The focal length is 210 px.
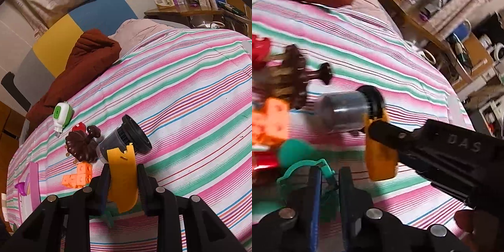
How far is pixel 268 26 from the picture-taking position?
0.24m

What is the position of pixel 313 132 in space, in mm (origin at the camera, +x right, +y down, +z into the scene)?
(-67, 7, 211)

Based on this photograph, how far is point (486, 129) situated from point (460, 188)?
9.420 feet

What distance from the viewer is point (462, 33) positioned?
6.012 feet

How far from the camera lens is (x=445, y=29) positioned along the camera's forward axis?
1.56 metres

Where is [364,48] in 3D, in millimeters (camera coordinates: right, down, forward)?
(-23, -157, 406)

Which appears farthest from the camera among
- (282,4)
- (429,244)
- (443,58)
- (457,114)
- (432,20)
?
(443,58)

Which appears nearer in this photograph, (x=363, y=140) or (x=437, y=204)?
(x=363, y=140)

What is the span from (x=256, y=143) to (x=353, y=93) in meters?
0.12

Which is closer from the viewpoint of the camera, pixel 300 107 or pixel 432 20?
pixel 300 107

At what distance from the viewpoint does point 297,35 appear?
0.28m

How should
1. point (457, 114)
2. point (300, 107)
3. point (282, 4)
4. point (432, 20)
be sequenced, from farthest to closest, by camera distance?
point (432, 20)
point (457, 114)
point (282, 4)
point (300, 107)

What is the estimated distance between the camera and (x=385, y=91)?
1.224 ft

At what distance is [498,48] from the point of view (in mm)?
2004

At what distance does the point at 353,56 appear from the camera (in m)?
0.36

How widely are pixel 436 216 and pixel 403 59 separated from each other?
1.281 ft

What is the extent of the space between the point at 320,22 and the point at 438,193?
0.36 metres

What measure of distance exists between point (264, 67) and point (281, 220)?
7.52 inches

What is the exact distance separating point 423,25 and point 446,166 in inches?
43.39

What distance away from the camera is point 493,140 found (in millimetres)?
104

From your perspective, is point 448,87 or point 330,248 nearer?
point 330,248

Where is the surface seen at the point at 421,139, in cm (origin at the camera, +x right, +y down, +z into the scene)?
(2.7, 0.8, 12.5)

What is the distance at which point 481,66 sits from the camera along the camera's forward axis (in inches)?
78.63
